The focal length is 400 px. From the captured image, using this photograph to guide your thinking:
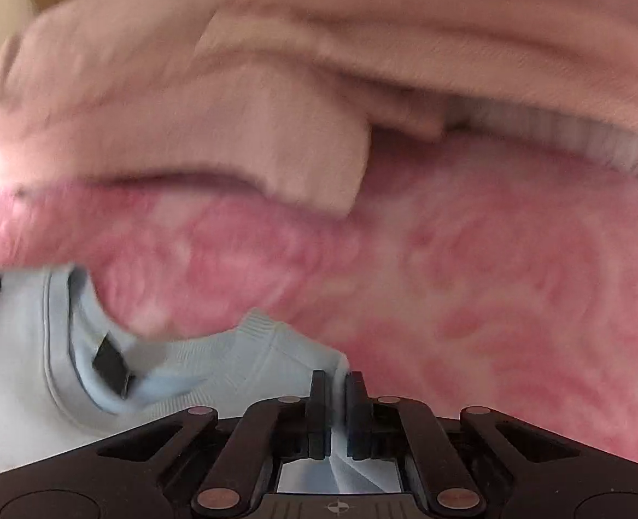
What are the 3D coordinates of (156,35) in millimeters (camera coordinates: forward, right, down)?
(249, -119, -165)

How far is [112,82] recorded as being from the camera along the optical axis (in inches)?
10.53

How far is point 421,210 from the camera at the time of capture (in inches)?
9.06

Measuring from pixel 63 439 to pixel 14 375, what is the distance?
0.285ft

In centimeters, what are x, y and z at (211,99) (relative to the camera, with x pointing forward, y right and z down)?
(23.9, -6.8, -10.2)

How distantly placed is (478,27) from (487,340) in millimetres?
173

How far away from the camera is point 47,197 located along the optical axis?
0.359 metres

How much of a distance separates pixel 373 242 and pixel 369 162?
7.5 centimetres

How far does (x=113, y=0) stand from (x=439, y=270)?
43.4 cm

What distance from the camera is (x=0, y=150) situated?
1.246 feet

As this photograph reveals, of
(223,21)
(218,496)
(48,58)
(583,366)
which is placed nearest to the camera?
(218,496)

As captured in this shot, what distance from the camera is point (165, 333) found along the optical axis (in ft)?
0.678

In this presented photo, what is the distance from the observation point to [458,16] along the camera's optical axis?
19.5 cm

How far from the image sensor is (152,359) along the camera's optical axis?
181 millimetres

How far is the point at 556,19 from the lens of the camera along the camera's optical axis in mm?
170

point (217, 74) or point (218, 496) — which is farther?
point (217, 74)

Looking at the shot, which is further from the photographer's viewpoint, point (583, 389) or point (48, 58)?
point (48, 58)

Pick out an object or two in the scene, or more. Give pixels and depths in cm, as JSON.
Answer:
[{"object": "sweatshirt", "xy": [0, 369], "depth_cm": 21.0}]
